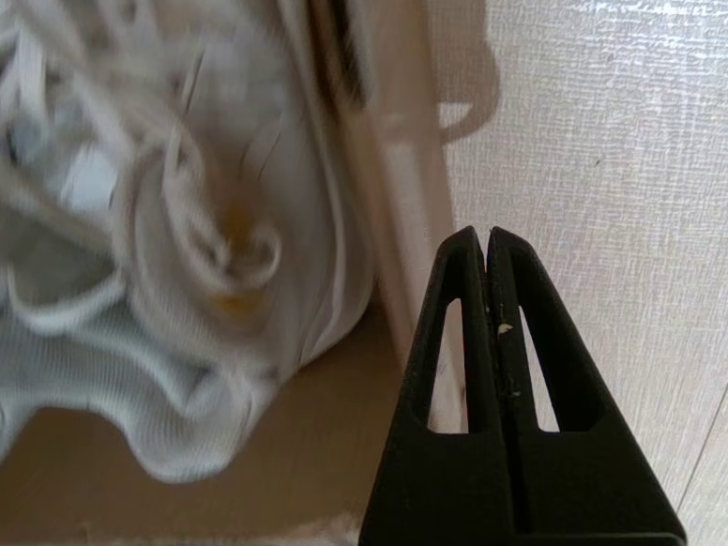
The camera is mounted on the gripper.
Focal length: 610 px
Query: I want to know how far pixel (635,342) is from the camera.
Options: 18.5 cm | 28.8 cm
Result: 28.8 cm
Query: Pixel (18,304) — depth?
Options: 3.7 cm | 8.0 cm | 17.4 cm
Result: 17.4 cm
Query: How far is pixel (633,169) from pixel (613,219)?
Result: 2.4 cm
